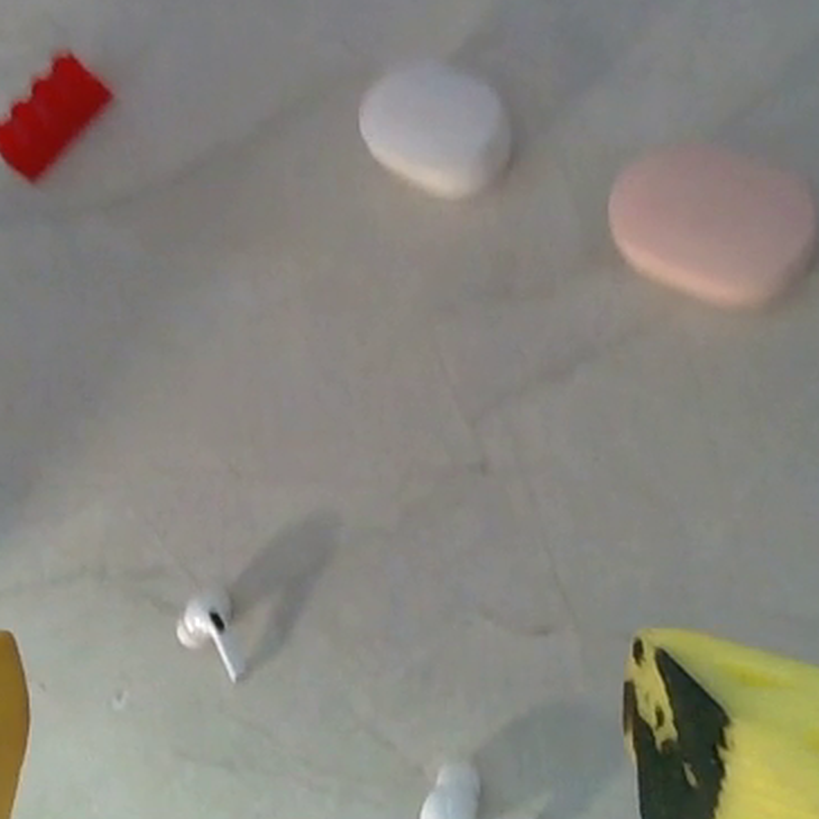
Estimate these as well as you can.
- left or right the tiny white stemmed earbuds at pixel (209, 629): left
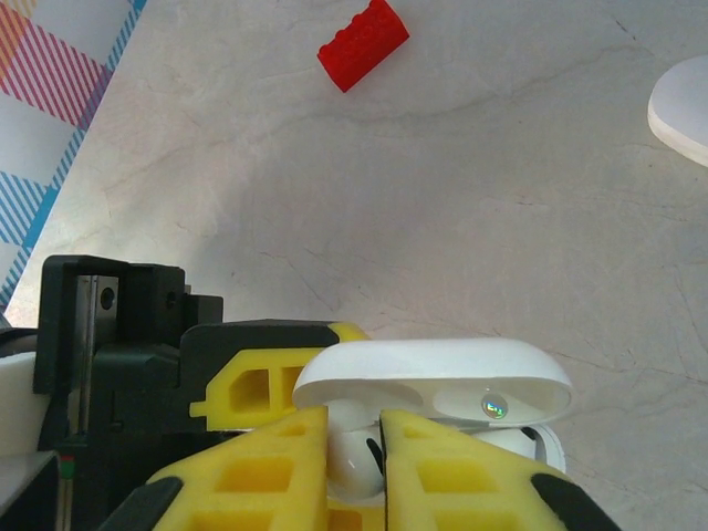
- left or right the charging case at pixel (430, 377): right
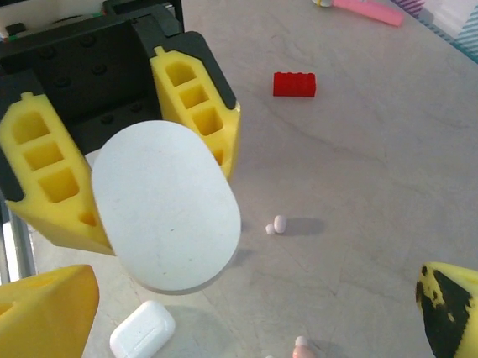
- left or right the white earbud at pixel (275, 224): right
